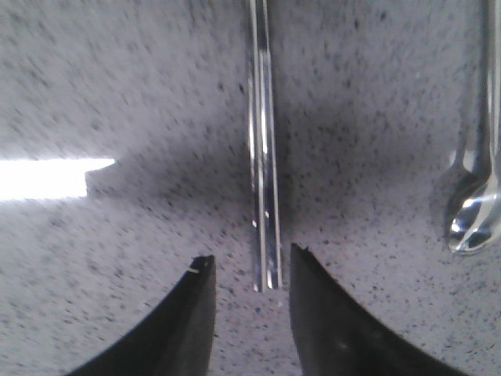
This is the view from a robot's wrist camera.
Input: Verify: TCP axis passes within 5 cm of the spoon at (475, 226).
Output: no
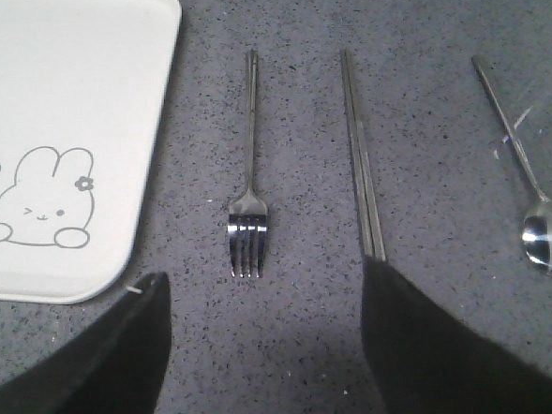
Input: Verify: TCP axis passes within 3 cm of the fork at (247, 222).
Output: no
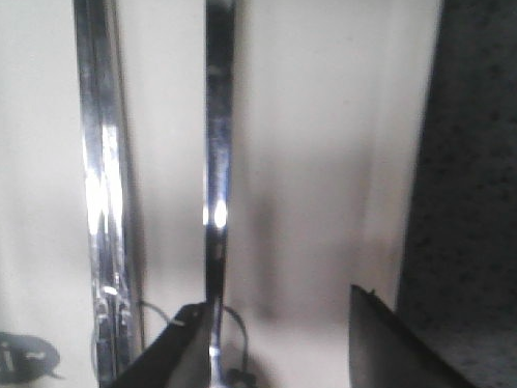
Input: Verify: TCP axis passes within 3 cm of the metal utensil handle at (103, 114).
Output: no
